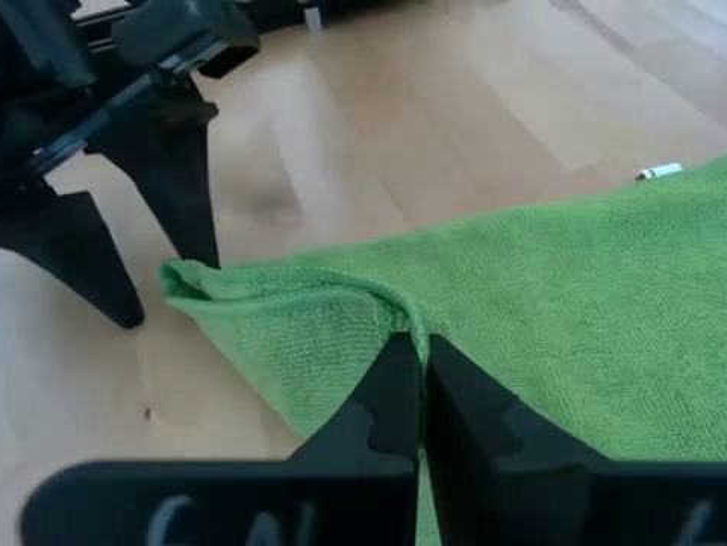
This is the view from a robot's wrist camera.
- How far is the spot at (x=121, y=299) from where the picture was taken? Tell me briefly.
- 9.0 inches.
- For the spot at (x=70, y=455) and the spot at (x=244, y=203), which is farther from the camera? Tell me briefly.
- The spot at (x=244, y=203) is further away.
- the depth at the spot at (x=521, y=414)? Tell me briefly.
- Maybe 2.6 inches.
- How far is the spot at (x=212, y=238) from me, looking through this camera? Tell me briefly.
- I'd estimate 8.7 inches.
